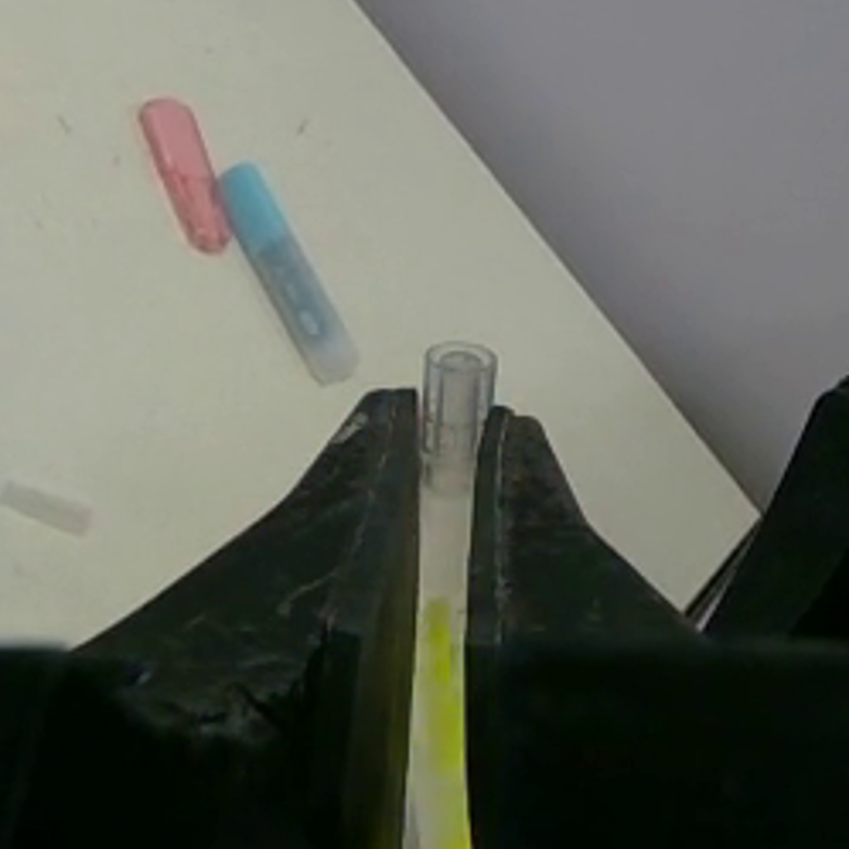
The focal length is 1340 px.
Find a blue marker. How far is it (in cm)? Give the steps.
Position in the image: (288, 277)
Endpoints: (228, 169), (342, 375)
Size in pixels = sqrt((342 - 228)**2 + (375 - 169)**2) = 235 px
Actual size ~ 11.7 cm
Depth = focal length * actual size / size in pixels = 1340 * 11.7 / 235 = 66.7 cm
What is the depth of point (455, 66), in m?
0.867
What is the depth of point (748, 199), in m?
0.794
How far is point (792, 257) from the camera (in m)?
0.790
